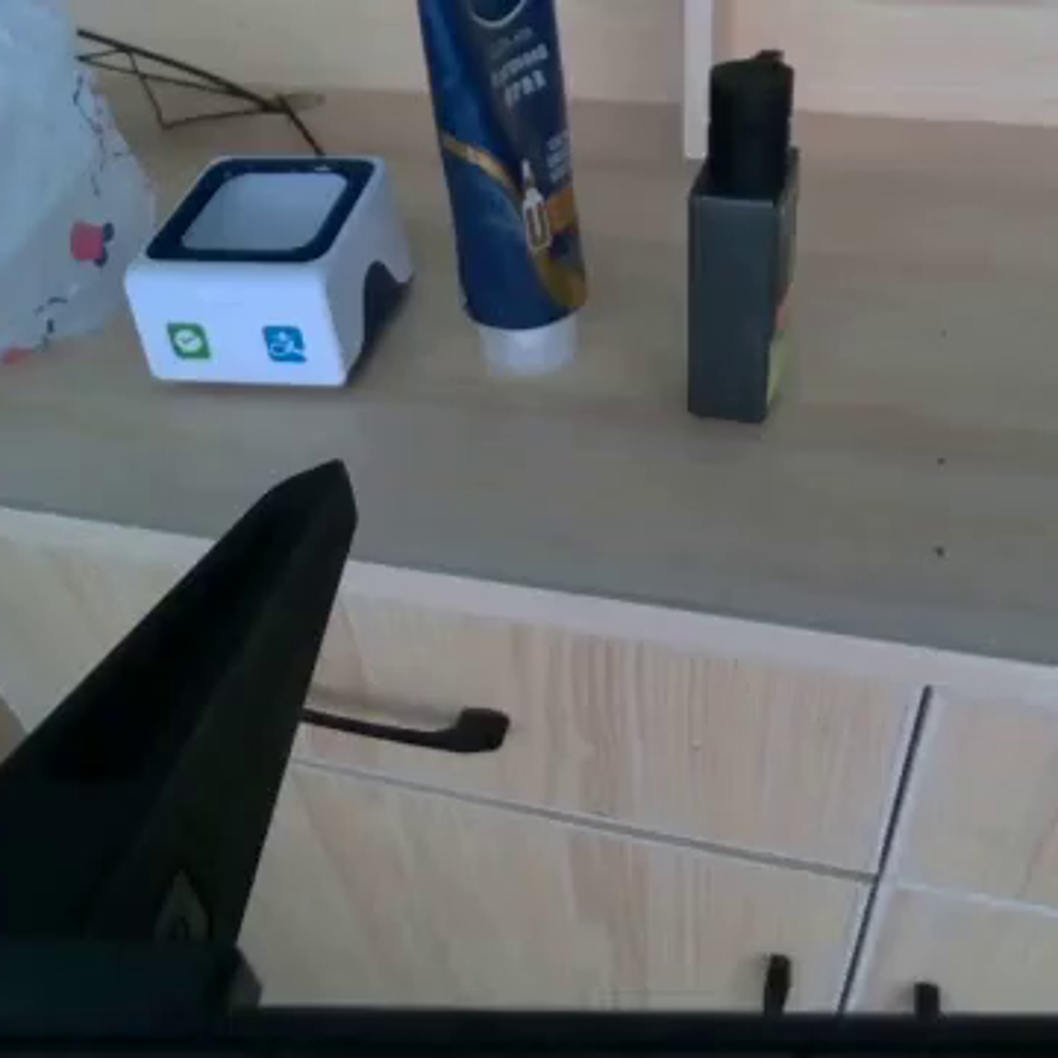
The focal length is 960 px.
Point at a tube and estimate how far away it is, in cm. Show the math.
Position in the image: (504, 163)
Edges: (444, 170), (570, 156)
Apparent size = √((570 − 444)² + (170 − 156)²) = 127 px
Real size ≈ 5.3 cm
Distance = focal length × real size / apparent size = 960 × 5.3 / 127 = 40.1 cm
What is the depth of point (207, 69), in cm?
78.9
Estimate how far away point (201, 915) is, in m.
0.079
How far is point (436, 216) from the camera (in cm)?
57.6
